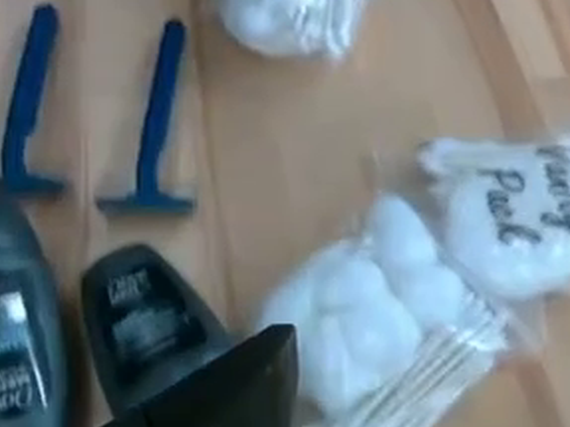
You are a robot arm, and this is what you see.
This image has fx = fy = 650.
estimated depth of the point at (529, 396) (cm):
24.6
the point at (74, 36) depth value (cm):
35.7
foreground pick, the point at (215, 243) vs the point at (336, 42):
point at (215, 243)
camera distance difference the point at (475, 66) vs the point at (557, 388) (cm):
9.0
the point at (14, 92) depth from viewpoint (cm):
33.0
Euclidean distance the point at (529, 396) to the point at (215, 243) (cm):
14.8
